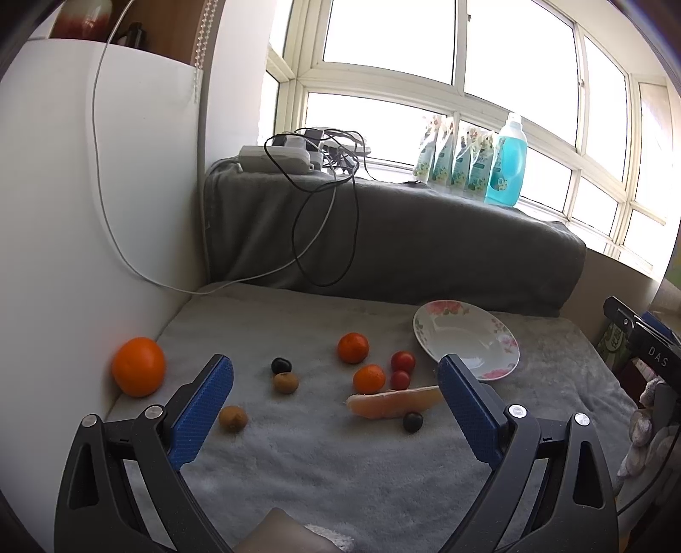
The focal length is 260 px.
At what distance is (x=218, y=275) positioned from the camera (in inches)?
18.34

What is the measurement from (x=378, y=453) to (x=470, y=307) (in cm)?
30.4

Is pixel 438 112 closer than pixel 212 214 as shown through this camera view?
No

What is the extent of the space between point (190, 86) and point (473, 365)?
0.60 m

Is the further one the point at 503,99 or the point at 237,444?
the point at 503,99

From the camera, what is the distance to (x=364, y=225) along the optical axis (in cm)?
41.4

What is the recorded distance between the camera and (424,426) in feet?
0.81

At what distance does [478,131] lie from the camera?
0.64 metres

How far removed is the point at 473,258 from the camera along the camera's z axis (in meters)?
0.43

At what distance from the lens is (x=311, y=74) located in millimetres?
841

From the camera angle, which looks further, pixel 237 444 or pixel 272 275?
pixel 272 275

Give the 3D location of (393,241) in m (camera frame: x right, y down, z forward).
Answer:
(0.096, -0.070, 0.427)

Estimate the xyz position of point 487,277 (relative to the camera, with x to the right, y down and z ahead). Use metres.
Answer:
(0.299, -0.010, 0.452)

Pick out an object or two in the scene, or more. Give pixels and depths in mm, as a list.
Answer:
- power strip [276,158]: 390 mm
- pale orange fruit slice [393,402]: 246 mm
- white floral plate [463,341]: 376 mm
- large orange [139,365]: 217 mm

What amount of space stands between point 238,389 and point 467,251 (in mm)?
424

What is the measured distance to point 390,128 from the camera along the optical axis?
1.01m

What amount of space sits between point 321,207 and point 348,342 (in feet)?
0.70

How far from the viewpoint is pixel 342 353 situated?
0.32 meters
